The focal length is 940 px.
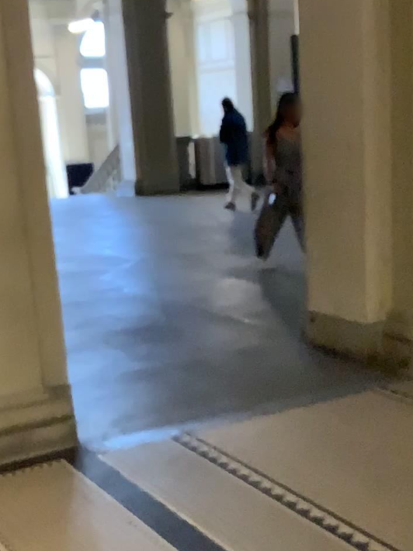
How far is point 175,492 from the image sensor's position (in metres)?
3.49

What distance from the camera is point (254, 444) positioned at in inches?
156

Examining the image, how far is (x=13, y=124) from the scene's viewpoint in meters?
4.07

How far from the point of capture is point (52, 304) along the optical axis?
4.21m

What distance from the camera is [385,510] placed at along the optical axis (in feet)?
10.5

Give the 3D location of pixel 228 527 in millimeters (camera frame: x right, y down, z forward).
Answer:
(74, 855, 3140)

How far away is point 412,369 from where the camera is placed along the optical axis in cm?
484

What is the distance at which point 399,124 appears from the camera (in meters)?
5.01

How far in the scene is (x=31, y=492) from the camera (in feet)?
11.7

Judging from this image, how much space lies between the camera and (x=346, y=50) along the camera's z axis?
5088 mm
